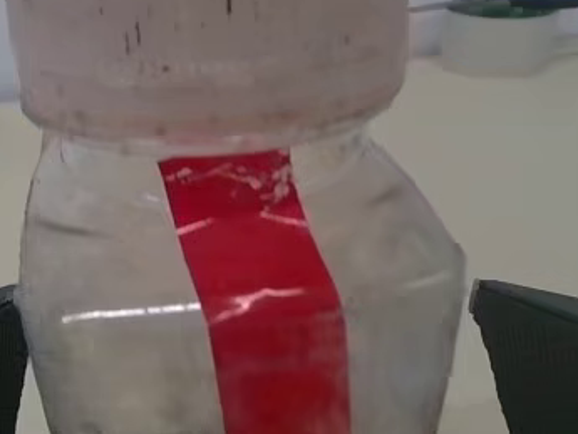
In this photo, of the surface at 439,69 and the surface at 573,364, the more distant one is the surface at 439,69.
The distance between the camera and the surface at 54,406 comes out to 3.0 inches.
Going straight from the surface at 54,406 to the surface at 573,408 covers 2.4 inches.
